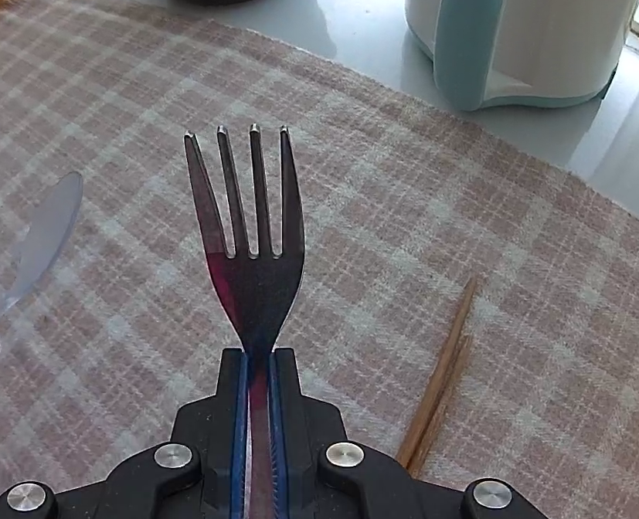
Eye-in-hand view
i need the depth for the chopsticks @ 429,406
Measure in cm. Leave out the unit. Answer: 20.3
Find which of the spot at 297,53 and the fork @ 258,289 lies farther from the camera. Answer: spot at 297,53
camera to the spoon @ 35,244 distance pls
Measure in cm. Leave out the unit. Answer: 25.7
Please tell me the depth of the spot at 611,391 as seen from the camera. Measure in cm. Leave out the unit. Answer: 20.4
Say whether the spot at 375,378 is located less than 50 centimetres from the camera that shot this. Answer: yep
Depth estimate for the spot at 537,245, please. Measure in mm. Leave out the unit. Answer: 243
